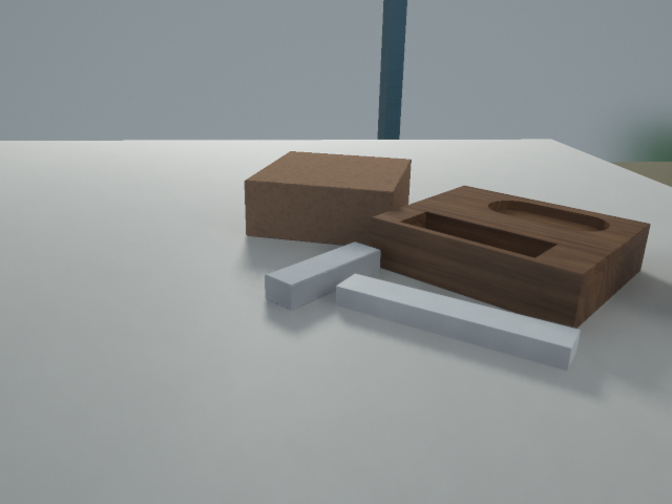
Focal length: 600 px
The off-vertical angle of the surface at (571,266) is 88°.
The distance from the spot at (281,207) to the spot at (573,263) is 229 mm.
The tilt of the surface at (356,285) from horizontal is 1°.
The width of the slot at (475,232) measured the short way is 35 mm.
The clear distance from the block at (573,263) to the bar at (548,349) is 23 mm.
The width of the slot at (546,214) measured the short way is 43 mm.
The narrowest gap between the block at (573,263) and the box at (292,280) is 7 mm.
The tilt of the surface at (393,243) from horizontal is 90°.
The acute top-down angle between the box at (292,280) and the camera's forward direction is 42°.
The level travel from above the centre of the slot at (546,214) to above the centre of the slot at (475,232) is 77 mm.
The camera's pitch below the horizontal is 21°.
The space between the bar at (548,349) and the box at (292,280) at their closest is 10 mm.
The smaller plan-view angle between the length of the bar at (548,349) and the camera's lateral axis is 31°.
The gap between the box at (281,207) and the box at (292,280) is 35 mm.
